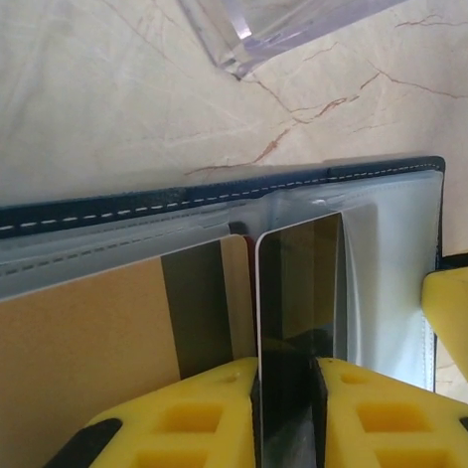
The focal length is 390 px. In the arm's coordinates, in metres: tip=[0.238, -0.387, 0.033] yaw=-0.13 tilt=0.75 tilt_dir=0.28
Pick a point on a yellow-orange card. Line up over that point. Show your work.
Yellow-orange card: pixel (74, 349)
Where the gripper would land: (289, 378)
Offset right in the picture ≈ -0.043 m
Offset up in the picture ≈ 0.023 m
Picture right, in the arm's axes = (cos(yaw), sin(yaw)) = (cos(-0.13), sin(-0.13)) = (0.992, -0.130)
Picture up, in the arm's axes = (-sin(yaw), cos(yaw)) = (0.130, 0.992)
Move = offset right · picture right + offset up · picture up = -0.043 · (0.992, -0.130) + 0.023 · (0.130, 0.992) = (-0.040, 0.028) m
New position = tip + move = (0.238, -0.387) + (-0.040, 0.028) = (0.198, -0.359) m
Length of the move = √((-0.040)² + 0.028²) = 0.049 m
Lined up to begin with (within 0.02 m)? 0.049 ≥ 0.02, so no
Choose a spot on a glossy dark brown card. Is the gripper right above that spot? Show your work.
Glossy dark brown card: pixel (300, 279)
Where the gripper would land: (289, 378)
Offset right in the picture ≈ 0.004 m
Offset up in the picture ≈ 0.024 m
Picture right, in the arm's axes = (cos(yaw), sin(yaw)) = (cos(-0.13), sin(-0.13)) = (0.992, -0.130)
Picture up, in the arm's axes = (-sin(yaw), cos(yaw)) = (0.130, 0.992)
Move = offset right · picture right + offset up · picture up = 0.004 · (0.992, -0.130) + 0.024 · (0.130, 0.992) = (0.007, 0.023) m
New position = tip + move = (0.238, -0.387) + (0.007, 0.023) = (0.245, -0.364) m
Length of the move = √(0.007² + 0.023²) = 0.024 m
Lined up (within 0.02 m)? 0.024 ≥ 0.02, so no
